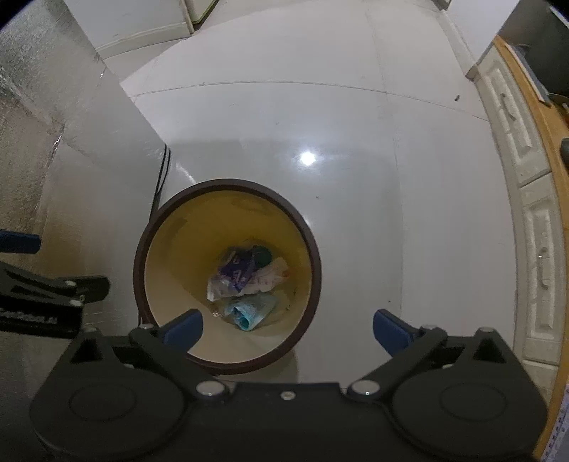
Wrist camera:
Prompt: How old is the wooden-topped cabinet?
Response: Can't tell from the photo.

Prompt: Say whether the spot at <357, 55> sits closer to the lens than the pale glossy floor located at <355, 213> does.
Response: Nope

Prompt: Next, the distance between the bin located at <170, 248> and the pale glossy floor located at <355, 213>. (in m) Leave out the unit.
Response: 0.41

Prompt: Tell me which of the bin located at <170, 248> and the pale teal packet located at <249, 313> sits nearer to the lens.
Response: bin

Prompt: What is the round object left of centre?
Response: It is an open bin with a dark brown rim.

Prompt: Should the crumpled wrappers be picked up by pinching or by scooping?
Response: Pinching

